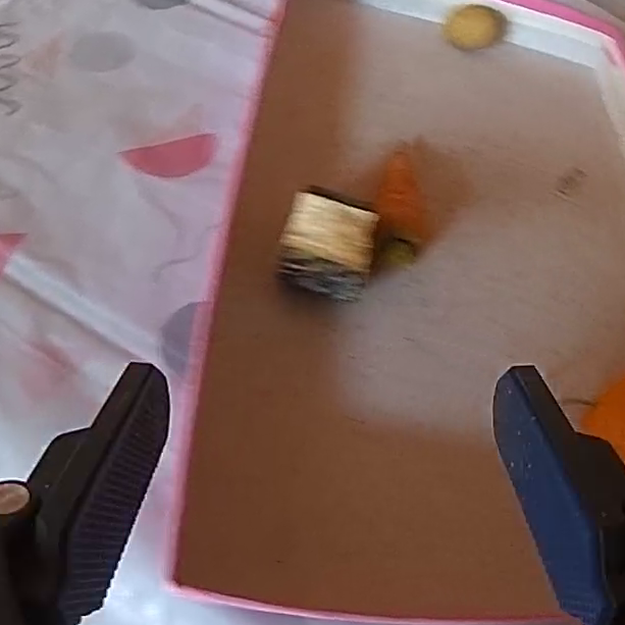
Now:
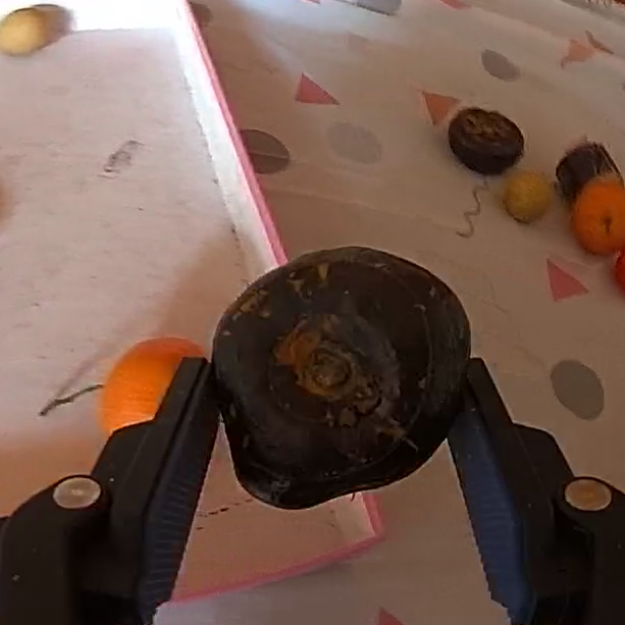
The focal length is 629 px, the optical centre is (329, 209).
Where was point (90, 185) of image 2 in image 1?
[546, 200]
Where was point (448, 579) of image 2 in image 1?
out of view
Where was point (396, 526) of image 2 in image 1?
out of view
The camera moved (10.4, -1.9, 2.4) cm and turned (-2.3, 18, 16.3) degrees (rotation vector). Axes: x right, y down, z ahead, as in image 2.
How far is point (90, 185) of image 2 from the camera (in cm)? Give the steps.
Same point in image 1: (546, 200)
Lens distortion: too large to triangulate
Estimated depth ≈ 25.1 cm
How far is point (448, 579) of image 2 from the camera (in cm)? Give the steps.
Same point in image 1: out of view, so can't triangulate
Estimated depth ≈ 18.3 cm
